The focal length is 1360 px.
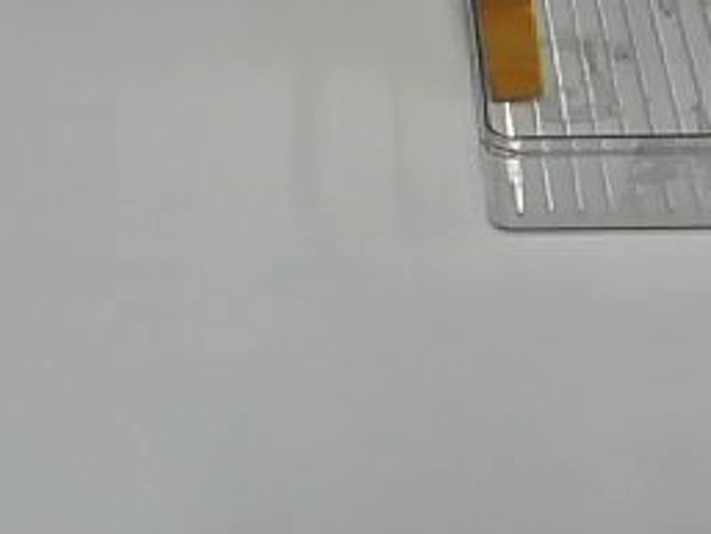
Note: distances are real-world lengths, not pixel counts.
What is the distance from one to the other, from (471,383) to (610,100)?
0.483ft

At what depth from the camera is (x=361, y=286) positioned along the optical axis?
0.465 metres

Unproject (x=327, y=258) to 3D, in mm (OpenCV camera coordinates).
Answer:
(-10, -3, 473)

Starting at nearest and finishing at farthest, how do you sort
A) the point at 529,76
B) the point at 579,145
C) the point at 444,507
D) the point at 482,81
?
the point at 444,507 → the point at 579,145 → the point at 482,81 → the point at 529,76

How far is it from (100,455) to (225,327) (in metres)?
0.060

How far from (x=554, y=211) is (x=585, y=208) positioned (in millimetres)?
11

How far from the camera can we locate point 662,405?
43.2cm

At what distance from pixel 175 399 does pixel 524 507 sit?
11.5cm

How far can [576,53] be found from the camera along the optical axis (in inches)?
21.35

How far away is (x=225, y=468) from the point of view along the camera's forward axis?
418 mm

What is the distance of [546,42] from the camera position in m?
0.547

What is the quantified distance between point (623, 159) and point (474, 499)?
12.5cm

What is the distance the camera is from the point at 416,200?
49.1 centimetres

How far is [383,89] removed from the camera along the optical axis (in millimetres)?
529

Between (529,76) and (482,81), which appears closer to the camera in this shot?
(482,81)

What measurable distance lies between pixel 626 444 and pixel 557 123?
14.5 centimetres

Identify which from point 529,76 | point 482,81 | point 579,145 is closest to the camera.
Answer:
point 579,145

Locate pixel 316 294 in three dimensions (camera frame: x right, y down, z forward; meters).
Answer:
(-0.013, 0.009, 0.463)

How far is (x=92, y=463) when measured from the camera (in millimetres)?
419

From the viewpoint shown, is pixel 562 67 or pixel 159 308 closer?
pixel 159 308

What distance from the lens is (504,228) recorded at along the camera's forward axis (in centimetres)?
48.1

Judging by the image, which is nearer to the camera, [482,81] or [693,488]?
[693,488]

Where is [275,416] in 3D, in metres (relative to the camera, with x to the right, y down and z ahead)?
(-0.025, 0.047, 0.430)
